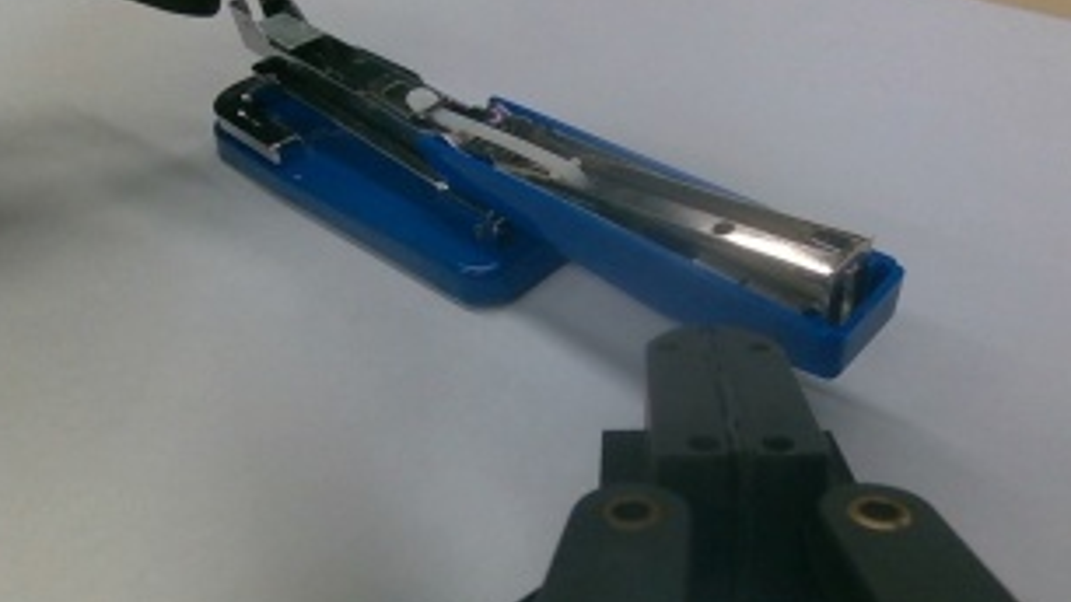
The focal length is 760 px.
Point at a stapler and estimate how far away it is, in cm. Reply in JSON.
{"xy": [477, 194], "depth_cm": 17.7}
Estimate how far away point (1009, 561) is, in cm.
13.2
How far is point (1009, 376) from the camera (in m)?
0.160
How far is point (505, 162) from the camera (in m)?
0.173
